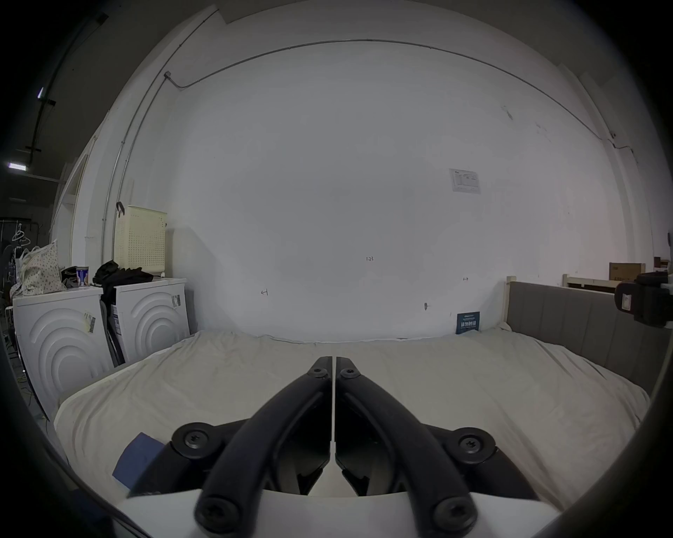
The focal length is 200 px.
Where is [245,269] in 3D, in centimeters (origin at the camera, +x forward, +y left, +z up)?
(120.4, 58.6, 0.6)

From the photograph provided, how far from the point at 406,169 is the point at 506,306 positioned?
1.105 m

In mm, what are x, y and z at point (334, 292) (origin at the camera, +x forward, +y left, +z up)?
(1153, 13, -129)

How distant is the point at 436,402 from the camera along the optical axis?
0.474 m

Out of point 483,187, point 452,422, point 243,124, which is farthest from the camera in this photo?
point 243,124

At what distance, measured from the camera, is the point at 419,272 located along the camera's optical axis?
3.647ft

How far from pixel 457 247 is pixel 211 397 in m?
1.413

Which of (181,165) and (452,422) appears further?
(181,165)

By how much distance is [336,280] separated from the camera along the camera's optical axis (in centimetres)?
115.2

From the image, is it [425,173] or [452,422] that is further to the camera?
[425,173]

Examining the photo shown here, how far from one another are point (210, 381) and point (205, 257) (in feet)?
3.173

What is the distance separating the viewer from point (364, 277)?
1138 mm

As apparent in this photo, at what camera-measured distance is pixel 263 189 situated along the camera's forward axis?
117.8cm

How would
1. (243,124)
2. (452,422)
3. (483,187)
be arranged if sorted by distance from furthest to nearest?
(243,124), (483,187), (452,422)

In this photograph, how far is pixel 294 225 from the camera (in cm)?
116.8

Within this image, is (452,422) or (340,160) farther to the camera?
(340,160)

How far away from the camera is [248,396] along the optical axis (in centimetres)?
51.9

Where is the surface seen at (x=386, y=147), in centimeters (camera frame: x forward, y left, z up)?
(110.0, -32.0, 78.7)

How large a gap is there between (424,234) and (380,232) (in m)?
0.270

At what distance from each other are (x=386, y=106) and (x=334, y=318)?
4.928 feet

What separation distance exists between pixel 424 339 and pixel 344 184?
3.364ft

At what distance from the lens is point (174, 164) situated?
1243mm

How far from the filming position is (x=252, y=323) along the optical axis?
1.204m
